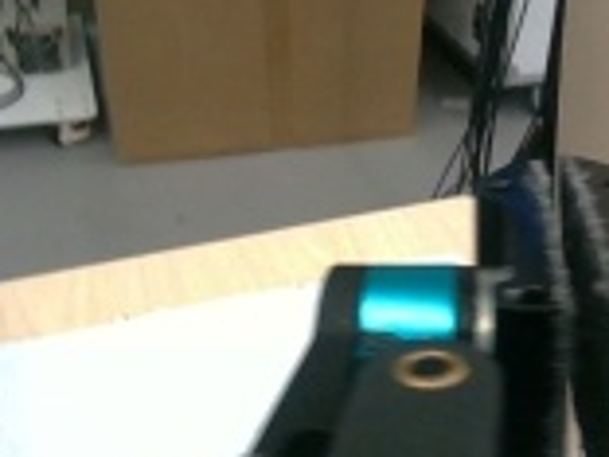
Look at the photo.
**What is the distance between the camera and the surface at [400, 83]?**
I'd say 2.07 m.

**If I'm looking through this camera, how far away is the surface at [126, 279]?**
0.69 m or so.

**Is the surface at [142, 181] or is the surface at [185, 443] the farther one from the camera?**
I'd go with the surface at [142, 181].

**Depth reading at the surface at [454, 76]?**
That's 2.42 m.

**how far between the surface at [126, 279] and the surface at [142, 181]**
1.30 m or so.

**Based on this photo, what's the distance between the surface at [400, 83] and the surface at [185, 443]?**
About 1.64 m apart.

